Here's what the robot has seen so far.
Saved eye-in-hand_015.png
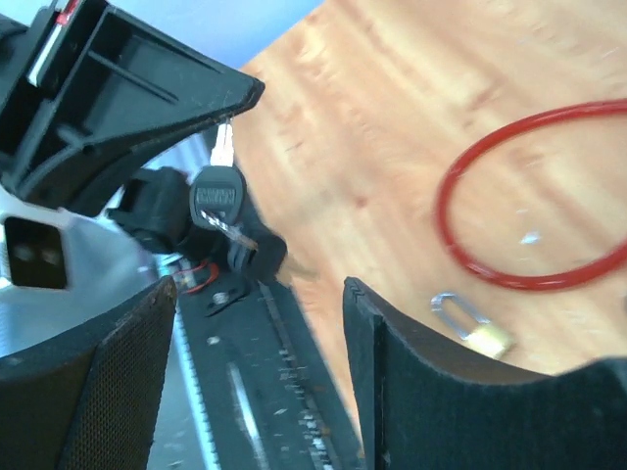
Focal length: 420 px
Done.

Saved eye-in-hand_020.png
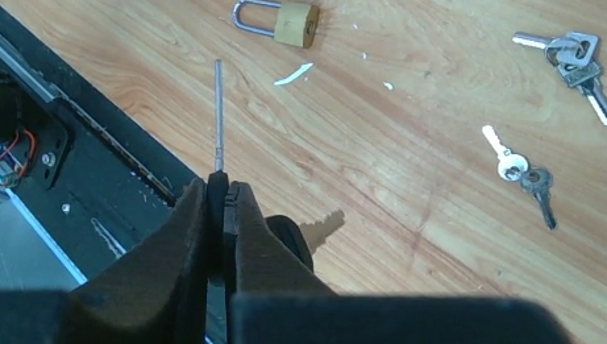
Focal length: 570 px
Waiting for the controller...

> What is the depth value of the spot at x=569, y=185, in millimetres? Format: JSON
{"value_mm": 318}
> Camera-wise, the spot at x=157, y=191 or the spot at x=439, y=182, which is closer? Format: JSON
{"value": "spot at x=439, y=182"}
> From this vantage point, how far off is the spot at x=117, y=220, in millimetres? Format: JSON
{"value_mm": 499}
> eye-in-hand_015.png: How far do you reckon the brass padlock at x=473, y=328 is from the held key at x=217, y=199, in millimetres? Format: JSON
{"value_mm": 296}
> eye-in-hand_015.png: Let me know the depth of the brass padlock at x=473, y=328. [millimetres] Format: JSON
{"value_mm": 390}
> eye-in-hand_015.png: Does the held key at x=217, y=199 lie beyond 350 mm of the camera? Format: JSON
{"value": false}
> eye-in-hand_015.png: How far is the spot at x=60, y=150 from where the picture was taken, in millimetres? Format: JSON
{"value_mm": 190}
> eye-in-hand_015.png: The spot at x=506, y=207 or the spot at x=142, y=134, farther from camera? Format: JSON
{"value": "spot at x=506, y=207"}
